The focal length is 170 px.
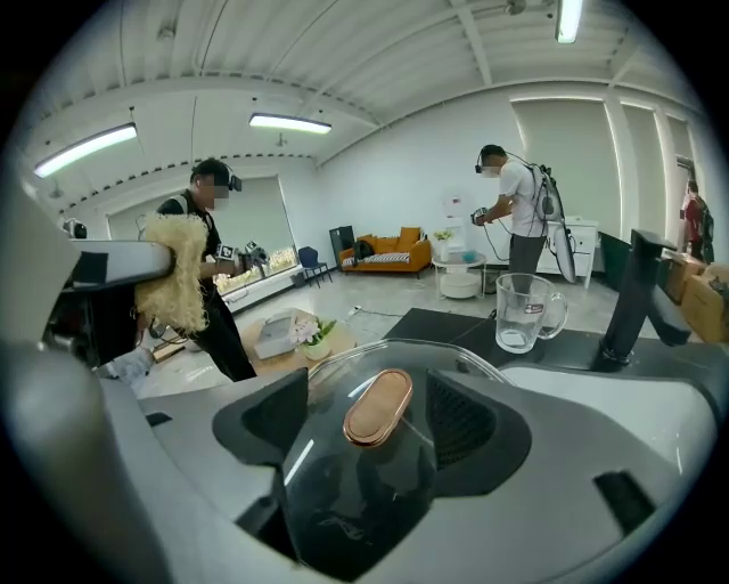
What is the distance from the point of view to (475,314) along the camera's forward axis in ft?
4.823

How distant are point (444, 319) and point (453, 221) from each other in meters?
2.438

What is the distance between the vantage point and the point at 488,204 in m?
2.002

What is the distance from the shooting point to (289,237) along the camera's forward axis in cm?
358.0

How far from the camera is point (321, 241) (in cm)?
402.0

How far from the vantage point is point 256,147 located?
7.608 ft

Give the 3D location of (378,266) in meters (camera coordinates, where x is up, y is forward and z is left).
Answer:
(0.385, 2.952, -0.261)

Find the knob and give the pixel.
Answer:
(378, 405)

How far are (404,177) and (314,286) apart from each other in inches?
103.34

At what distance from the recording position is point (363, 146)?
281.2 centimetres

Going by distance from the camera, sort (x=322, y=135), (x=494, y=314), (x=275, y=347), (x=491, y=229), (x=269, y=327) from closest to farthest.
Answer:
(x=275, y=347), (x=269, y=327), (x=494, y=314), (x=491, y=229), (x=322, y=135)

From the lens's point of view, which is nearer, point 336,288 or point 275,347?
point 275,347

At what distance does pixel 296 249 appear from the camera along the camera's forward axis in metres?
3.646

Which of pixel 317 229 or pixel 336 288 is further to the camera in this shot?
pixel 317 229

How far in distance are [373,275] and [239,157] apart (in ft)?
11.569

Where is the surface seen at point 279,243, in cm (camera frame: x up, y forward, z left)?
(97.3, 344.6, 181.6)

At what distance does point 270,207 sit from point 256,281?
1582 mm

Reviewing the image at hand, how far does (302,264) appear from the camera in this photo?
3372mm
